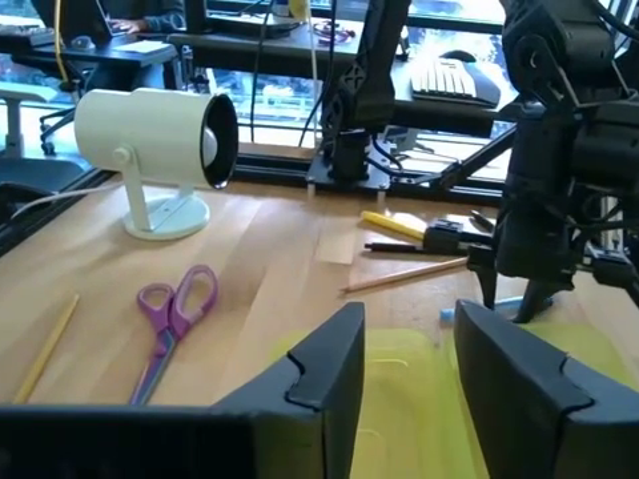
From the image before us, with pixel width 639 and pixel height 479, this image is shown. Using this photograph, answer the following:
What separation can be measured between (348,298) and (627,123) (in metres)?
0.297

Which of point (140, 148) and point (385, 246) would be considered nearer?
point (140, 148)

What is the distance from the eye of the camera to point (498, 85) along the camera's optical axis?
1.085 meters

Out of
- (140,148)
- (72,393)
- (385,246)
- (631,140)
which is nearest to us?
(631,140)

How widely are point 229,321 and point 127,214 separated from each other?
0.828 feet

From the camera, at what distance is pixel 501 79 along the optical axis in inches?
44.74

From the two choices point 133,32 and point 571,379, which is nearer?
point 571,379

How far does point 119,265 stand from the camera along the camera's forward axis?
1.648ft

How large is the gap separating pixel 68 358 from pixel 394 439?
28.2 centimetres

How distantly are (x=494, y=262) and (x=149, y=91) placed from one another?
0.413 m

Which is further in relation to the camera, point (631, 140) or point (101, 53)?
point (101, 53)

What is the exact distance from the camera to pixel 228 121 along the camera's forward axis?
1.751 feet

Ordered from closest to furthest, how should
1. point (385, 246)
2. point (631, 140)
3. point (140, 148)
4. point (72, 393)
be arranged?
point (631, 140), point (72, 393), point (140, 148), point (385, 246)

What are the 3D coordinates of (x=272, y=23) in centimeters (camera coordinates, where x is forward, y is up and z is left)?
(104.3, 51.6, 11.0)

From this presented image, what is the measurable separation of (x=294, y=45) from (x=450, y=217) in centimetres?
57.8

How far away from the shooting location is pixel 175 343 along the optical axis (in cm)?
39.8

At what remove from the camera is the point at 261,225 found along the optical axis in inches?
23.30

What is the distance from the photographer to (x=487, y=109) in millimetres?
942

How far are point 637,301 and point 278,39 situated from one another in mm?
899

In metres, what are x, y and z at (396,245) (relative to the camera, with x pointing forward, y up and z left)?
(0.550, -0.008, -0.100)

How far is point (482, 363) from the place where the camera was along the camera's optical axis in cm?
8.1

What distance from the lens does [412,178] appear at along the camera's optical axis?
689 millimetres

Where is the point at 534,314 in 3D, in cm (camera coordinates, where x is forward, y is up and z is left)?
(40.6, -7.4, -21.2)
